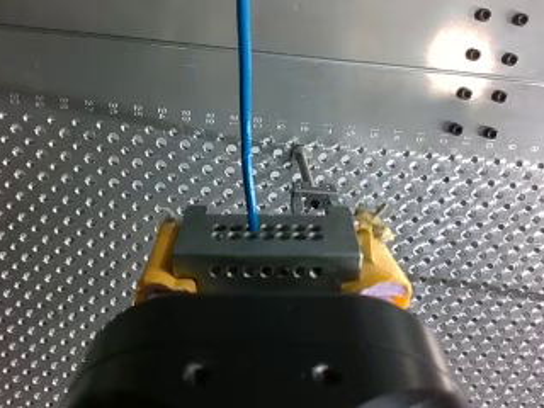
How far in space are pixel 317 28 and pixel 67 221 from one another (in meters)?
0.276

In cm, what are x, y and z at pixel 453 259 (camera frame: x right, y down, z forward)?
(17.1, 5.2, 48.4)

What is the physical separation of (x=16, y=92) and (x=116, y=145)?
0.089 meters

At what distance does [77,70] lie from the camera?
0.412 metres

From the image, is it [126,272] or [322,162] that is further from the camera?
[126,272]

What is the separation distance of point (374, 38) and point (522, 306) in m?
0.301

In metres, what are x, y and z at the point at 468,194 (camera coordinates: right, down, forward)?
(0.176, -0.008, 0.460)

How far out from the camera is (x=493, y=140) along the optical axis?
1.450 feet

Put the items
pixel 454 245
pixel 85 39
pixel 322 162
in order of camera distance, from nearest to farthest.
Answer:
pixel 85 39
pixel 322 162
pixel 454 245

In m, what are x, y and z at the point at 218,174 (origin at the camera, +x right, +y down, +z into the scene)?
(-0.047, -0.026, 0.447)

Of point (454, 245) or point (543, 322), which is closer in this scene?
point (454, 245)

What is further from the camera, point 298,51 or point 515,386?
point 515,386

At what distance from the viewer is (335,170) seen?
45.1 cm

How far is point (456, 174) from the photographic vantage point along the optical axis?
0.453m

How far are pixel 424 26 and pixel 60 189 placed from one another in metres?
0.335

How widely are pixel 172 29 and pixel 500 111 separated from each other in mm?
279

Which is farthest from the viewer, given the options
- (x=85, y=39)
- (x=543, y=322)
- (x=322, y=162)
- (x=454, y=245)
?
(x=543, y=322)

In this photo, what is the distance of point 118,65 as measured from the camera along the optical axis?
0.411 m

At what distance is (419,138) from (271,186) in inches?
5.27

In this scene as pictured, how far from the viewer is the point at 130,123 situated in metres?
0.429

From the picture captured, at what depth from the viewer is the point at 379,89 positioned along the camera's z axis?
16.70 inches

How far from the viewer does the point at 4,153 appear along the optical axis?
17.14 inches

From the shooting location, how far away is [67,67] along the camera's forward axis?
0.411 meters
